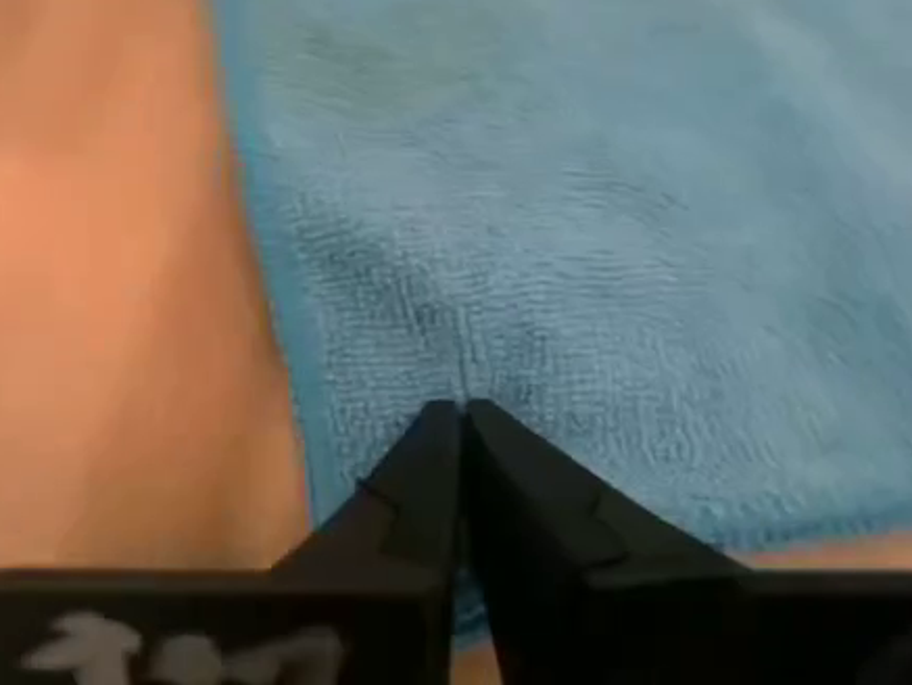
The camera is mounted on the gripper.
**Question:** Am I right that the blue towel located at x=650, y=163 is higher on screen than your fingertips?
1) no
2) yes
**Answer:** 2) yes

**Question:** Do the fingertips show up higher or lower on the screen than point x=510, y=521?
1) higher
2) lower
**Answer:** 1) higher

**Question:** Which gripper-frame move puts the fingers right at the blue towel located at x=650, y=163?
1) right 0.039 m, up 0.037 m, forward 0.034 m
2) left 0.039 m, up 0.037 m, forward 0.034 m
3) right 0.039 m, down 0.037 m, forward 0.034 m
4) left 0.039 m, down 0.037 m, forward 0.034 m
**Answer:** 1) right 0.039 m, up 0.037 m, forward 0.034 m

